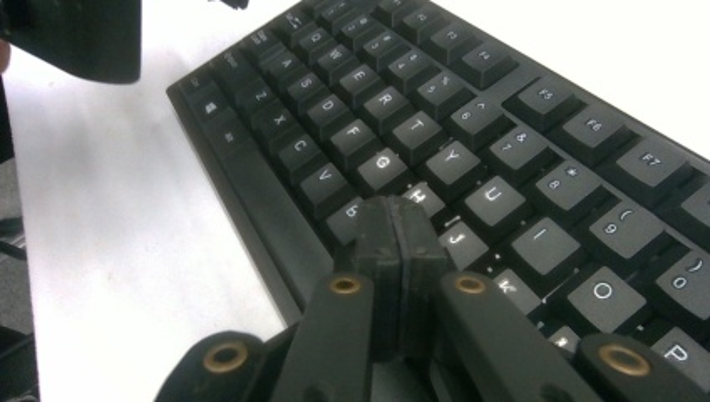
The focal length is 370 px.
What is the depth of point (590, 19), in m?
0.17
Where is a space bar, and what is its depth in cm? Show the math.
Position in the image: (297, 250)
Edge pixels: (258, 235), (299, 209)
Size in pixels = √((299 - 258)² + (235 - 209)²) = 49 px
True size ≈ 1.7 cm
Distance from the camera = focal length · true size / size in pixels = 370 · 1.7 / 49 = 12.8 cm
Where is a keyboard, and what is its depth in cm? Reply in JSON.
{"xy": [369, 101], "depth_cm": 14.3}
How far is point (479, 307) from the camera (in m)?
0.06
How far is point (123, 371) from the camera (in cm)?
13.2
